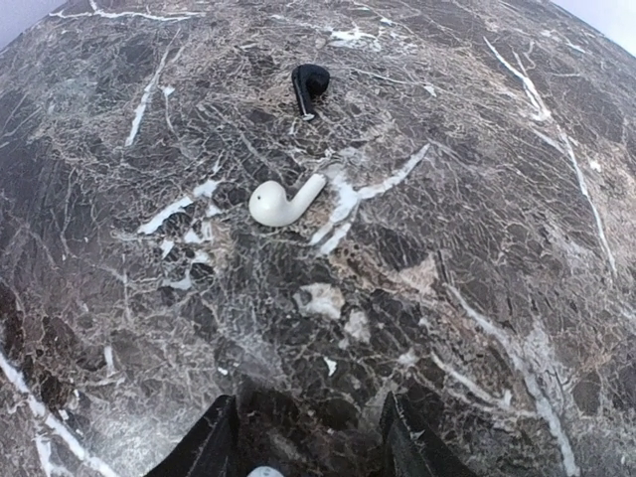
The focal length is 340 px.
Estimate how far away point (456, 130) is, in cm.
14.4
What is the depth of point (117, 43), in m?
0.204
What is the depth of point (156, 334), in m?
0.111
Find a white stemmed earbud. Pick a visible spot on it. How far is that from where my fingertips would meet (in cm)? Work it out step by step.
Where the fingertips would meet: pixel (309, 412), depth ≈ 9.4 cm
White stemmed earbud: pixel (270, 208), depth ≈ 11.7 cm
Forward = object depth - fingertip depth = 11.7 - 9.4 = 2.3 cm
Right of the fingertips ≈ -1.3 cm
Down from the fingertips ≈ -6.3 cm
Straight-line distance = √(forward² + right² + down²) = √(2.3² + (-1.3)² + (-6.3)²) = 6.8 cm
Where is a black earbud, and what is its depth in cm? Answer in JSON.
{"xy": [310, 79], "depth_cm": 14.8}
